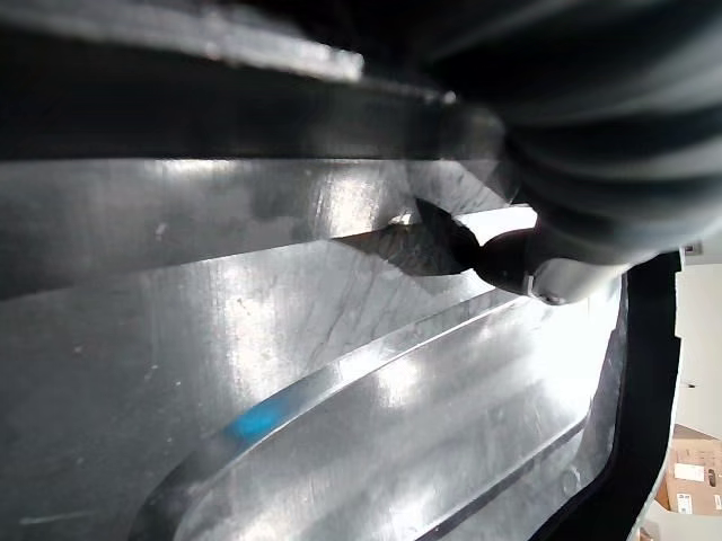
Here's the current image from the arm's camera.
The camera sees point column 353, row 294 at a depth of 7.5 cm.
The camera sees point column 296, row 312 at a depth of 6.5 cm.
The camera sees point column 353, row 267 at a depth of 7.2 cm.
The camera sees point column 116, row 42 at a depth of 3.8 cm.
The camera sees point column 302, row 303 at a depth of 6.6 cm.
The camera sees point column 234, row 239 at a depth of 5.4 cm.
